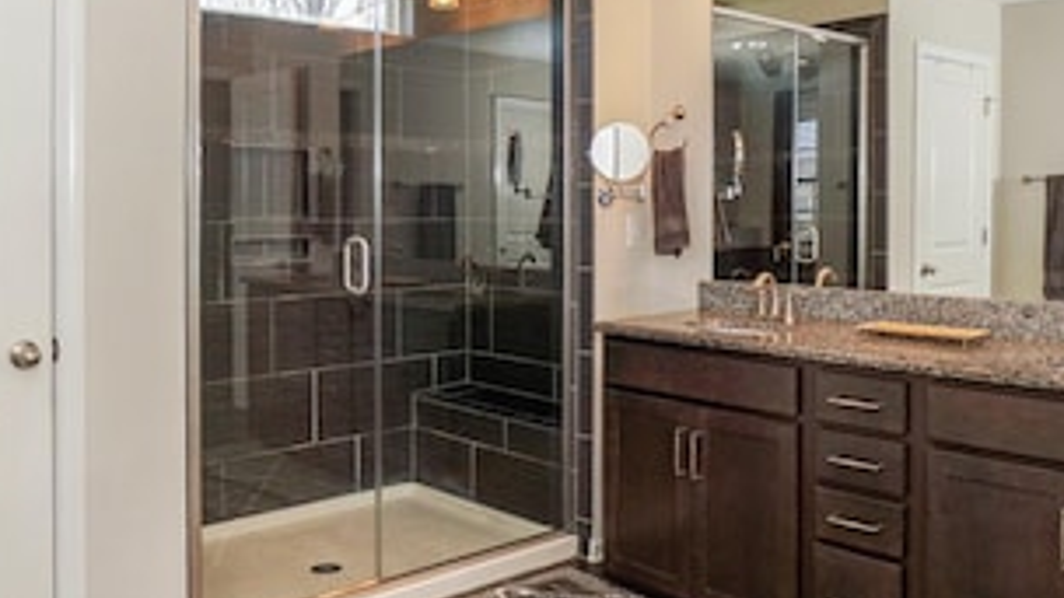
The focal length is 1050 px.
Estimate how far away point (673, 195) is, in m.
3.736
